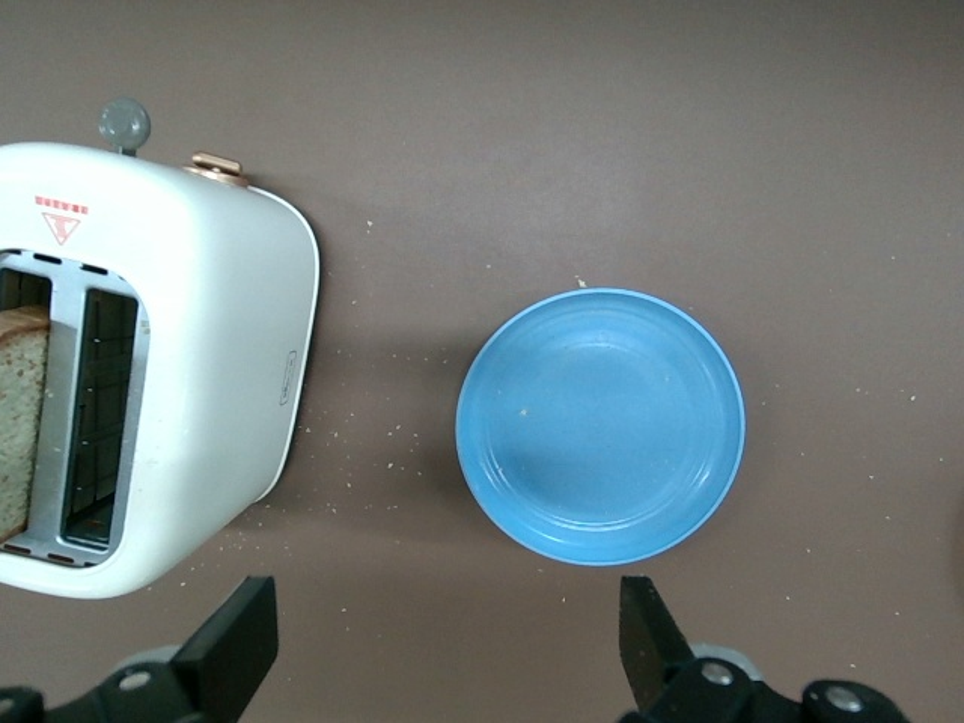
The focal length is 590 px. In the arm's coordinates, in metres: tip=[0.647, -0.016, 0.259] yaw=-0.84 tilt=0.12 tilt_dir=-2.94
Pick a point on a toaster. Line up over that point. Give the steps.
Toaster: pixel (172, 274)
Where the gripper would land: (493, 388)
Gap right in the picture ≈ -0.137 m
Gap up in the picture ≈ 0.088 m
Picture right, in the arm's axes = (cos(yaw), sin(yaw)) = (cos(-0.84), sin(-0.84)) = (0.667, -0.745)
Picture up, in the arm's axes = (-sin(yaw), cos(yaw)) = (0.745, 0.667)
Move = gap right × picture right + gap up × picture up = -0.137 × (0.667, -0.745) + 0.088 × (0.745, 0.667) = (-0.026, 0.161) m
New position = tip + move = (0.647, -0.016) + (-0.026, 0.161) = (0.621, 0.145) m
Length of the move = √((-0.026)² + 0.161²) = 0.163 m
Lined up before moving (within 0.02 m)? 0.163 ≥ 0.02, so no
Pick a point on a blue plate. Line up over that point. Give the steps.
Blue plate: pixel (600, 417)
Where the gripper would land: (493, 388)
Gap right in the picture ≈ 0.076 m
Gap up in the picture ≈ -0.024 m
Picture right, in the arm's axes = (cos(yaw), sin(yaw)) = (cos(-0.84), sin(-0.84)) = (0.667, -0.745)
Picture up, in the arm's axes = (-sin(yaw), cos(yaw)) = (0.745, 0.667)
Move = gap right × picture right + gap up × picture up = 0.076 × (0.667, -0.745) + (-0.024) × (0.745, 0.667) = (0.033, -0.073) m
New position = tip + move = (0.647, -0.016) + (0.033, -0.073) = (0.680, -0.089) m
Length of the move = √(0.033² + (-0.073)²) = 0.080 m
Lined up before moving (within 0.02 m)? 0.080 ≥ 0.02, so no
